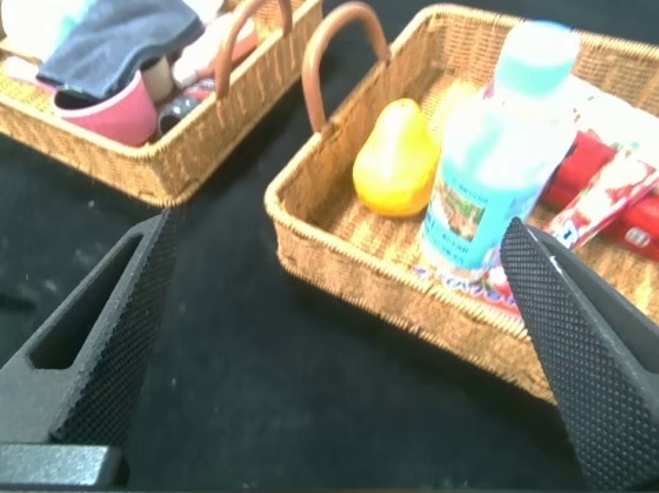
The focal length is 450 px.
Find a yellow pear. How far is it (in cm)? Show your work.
Location: (396, 163)
Opposite edges: (384, 213), (411, 99)
Size in the image = √((411 - 384)² + (213 - 99)²) = 117 px
Real size ≈ 8.7 cm
Distance = focal length × real size / size in the image = 450 × 8.7 / 117 = 33.5 cm
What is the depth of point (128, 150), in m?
0.36
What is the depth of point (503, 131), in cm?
23.6
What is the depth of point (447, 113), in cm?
44.4
